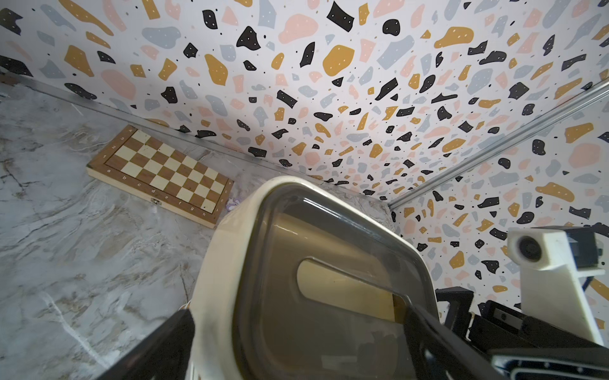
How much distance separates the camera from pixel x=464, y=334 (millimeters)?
231
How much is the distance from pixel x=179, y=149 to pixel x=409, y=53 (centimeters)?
55.6
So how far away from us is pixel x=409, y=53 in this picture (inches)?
17.6
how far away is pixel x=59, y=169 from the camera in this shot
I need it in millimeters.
379
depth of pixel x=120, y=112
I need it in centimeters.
49.0
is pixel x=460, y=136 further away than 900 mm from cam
No.
